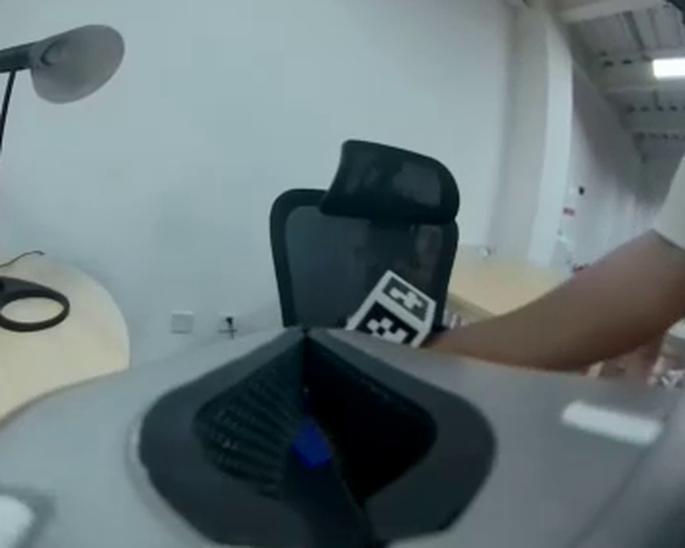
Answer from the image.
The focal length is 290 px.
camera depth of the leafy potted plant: leafy potted plant not found
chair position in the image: column 365, row 244
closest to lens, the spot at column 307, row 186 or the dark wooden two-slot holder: not in the image
